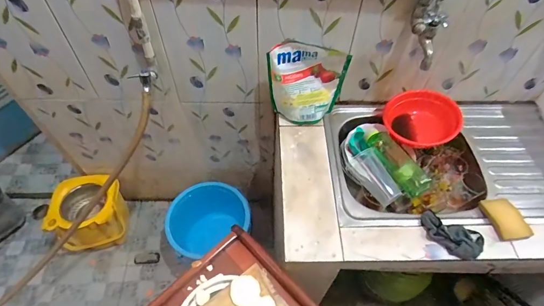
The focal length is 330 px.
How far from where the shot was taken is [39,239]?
1.453 metres

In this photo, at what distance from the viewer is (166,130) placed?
1.127 meters

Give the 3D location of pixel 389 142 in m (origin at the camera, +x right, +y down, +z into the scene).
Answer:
(0.320, -0.029, 0.892)

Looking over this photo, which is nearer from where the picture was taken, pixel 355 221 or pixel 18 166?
pixel 355 221

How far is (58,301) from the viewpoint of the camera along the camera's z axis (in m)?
1.311

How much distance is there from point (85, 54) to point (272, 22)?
1.682 ft

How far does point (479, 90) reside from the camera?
98.6 centimetres

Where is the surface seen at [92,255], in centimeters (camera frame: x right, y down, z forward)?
(-76.4, 43.8, 139.6)

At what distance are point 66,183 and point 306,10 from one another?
1147 mm

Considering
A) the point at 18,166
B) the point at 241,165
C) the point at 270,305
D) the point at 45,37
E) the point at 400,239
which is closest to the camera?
the point at 270,305

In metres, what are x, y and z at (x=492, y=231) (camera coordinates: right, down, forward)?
(0.513, 0.183, 0.763)

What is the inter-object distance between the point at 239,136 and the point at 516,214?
0.818 metres

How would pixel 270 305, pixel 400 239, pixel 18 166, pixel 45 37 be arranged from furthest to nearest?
pixel 18 166 → pixel 45 37 → pixel 400 239 → pixel 270 305

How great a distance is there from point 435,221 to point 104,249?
130.2 cm

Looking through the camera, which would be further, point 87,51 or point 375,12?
point 87,51

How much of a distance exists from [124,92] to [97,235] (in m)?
0.657

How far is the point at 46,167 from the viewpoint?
1.640 metres

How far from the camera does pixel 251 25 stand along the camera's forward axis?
0.803 meters

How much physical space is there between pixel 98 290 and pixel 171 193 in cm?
46.9

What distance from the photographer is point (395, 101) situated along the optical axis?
947mm

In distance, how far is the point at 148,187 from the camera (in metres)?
1.446

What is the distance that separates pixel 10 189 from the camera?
1.469m
